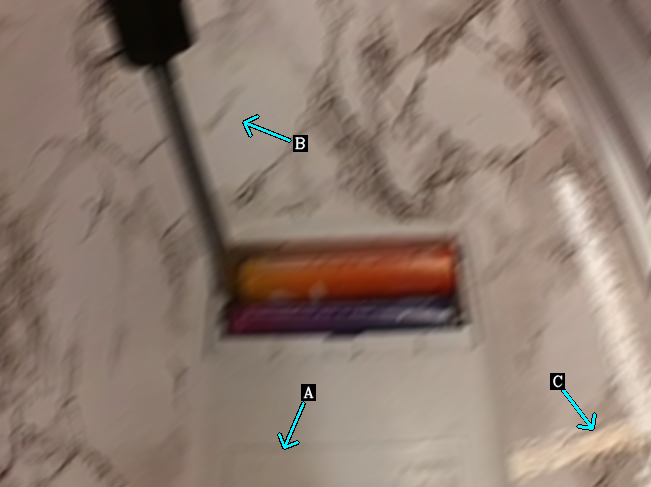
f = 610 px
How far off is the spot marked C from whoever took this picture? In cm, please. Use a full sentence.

The camera is separated from the spot marked C by 16.5 centimetres.

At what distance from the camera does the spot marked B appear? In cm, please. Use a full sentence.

The camera is separated from the spot marked B by 24.9 centimetres.

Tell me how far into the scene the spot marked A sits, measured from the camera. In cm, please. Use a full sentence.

The z-distance from the camera to the spot marked A is 9.3 centimetres.

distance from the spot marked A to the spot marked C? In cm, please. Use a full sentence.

Between the spot marked A and the spot marked C, the distance is 11.6 centimetres.

